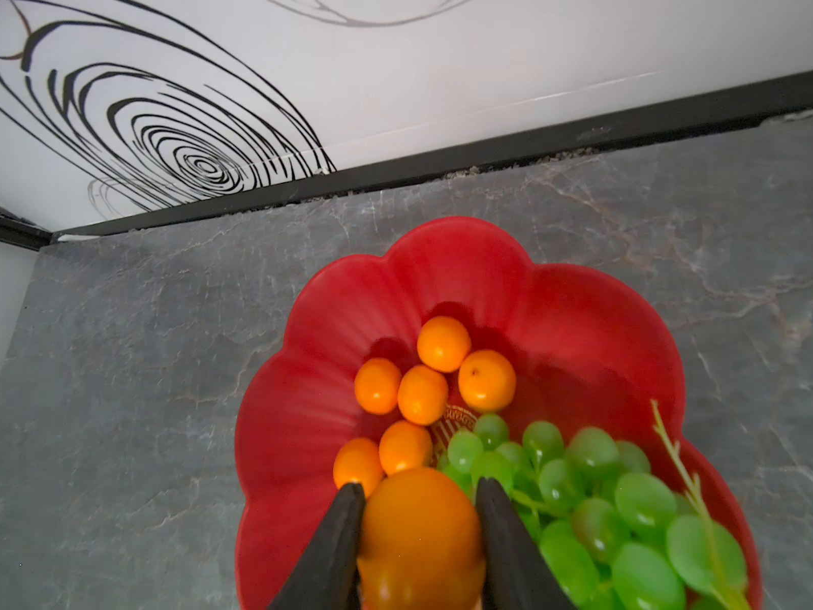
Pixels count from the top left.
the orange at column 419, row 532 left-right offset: 0.1 cm right.
